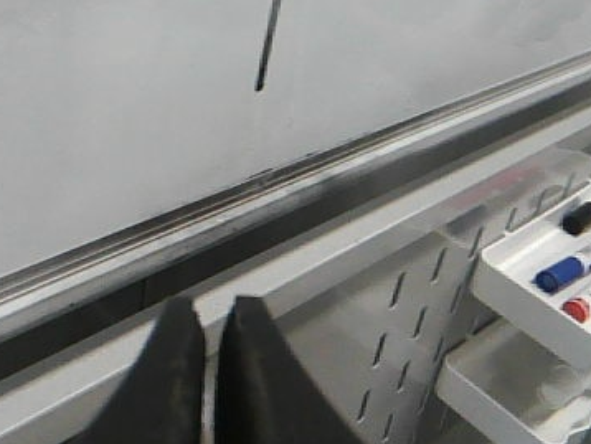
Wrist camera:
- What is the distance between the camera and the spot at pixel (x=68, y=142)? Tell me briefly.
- Roughly 21.3 centimeters from the viewpoint.
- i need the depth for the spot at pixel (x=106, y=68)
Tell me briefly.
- 21.0 centimeters.
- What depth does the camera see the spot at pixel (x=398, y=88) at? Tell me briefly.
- Close to 33.0 centimeters.
